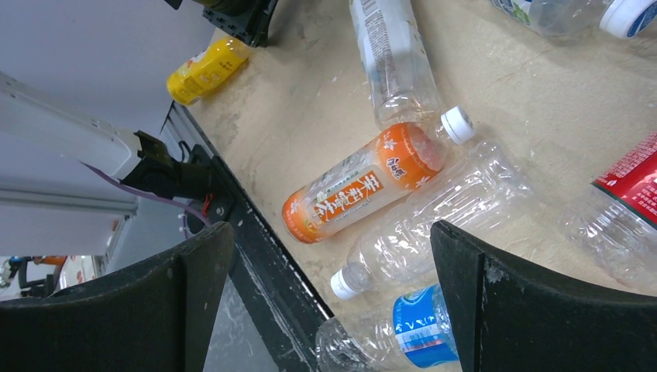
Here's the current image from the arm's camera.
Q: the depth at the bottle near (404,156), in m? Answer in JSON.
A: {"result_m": 0.290}
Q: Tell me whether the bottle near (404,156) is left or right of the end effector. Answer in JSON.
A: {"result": "right"}
